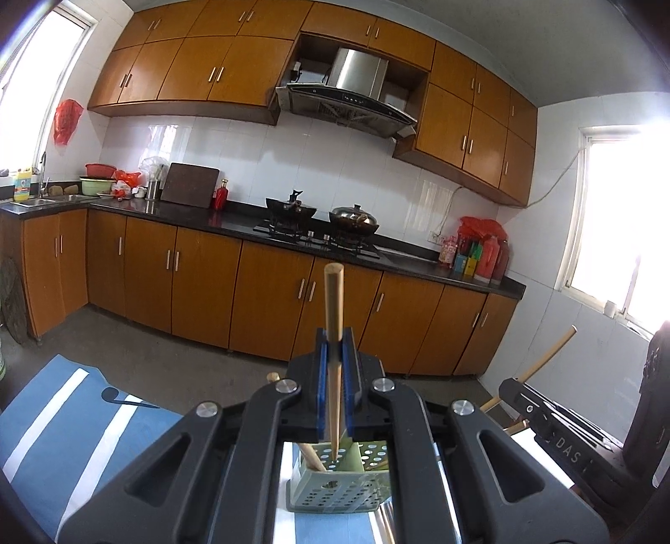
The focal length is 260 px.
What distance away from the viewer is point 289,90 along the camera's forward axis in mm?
1194

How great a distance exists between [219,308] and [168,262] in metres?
0.393

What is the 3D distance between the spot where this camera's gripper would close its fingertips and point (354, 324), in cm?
136.1

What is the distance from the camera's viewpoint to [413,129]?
4.522 feet

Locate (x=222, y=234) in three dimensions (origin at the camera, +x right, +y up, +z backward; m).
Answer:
(-0.573, 0.199, -1.225)

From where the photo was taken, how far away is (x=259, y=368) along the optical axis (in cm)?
142.5

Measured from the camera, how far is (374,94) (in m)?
1.355

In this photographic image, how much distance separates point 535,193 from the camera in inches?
60.53

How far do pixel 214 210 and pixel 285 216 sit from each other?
0.598m

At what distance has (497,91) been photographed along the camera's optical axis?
1.335 metres

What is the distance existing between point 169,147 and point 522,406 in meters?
2.272

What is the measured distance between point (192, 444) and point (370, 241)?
192.1 cm

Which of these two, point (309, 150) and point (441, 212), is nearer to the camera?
point (309, 150)

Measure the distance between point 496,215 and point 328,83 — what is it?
1.824 metres

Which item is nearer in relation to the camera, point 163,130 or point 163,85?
point 163,85

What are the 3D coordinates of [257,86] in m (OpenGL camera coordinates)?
(-0.459, 1.121, -1.194)

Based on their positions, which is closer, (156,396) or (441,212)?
(156,396)

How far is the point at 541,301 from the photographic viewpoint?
1.387 metres

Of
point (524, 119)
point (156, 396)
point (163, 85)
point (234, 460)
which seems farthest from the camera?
point (524, 119)

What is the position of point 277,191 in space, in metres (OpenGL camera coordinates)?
(-0.403, 0.587, -1.745)

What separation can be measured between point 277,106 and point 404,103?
99.4 centimetres

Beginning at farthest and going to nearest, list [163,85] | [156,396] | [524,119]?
[524,119] > [163,85] > [156,396]

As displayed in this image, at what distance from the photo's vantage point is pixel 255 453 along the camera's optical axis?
4.9cm

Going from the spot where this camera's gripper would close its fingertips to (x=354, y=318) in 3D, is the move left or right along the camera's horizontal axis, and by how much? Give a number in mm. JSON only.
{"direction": "right", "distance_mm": 118}

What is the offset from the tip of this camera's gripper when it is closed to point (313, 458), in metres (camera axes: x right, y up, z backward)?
(-0.018, -0.126, -0.050)

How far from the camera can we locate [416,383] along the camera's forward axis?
1.633m

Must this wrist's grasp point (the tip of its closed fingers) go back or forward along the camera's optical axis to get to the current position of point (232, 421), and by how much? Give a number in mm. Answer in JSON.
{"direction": "back", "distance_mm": 63}
